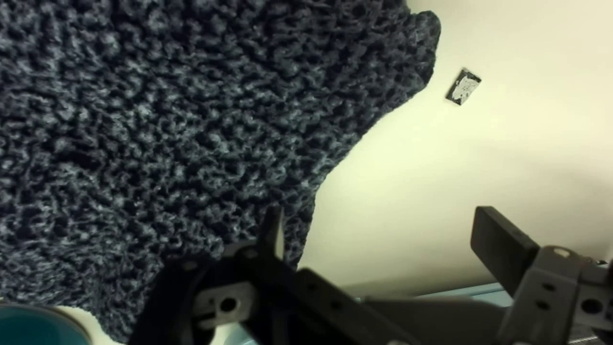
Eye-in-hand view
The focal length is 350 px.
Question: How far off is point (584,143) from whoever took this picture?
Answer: 32.7 cm

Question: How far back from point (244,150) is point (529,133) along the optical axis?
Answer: 7.9 cm

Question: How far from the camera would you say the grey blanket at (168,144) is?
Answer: 24.2 cm

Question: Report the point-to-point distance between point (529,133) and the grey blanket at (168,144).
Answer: 30.4 cm

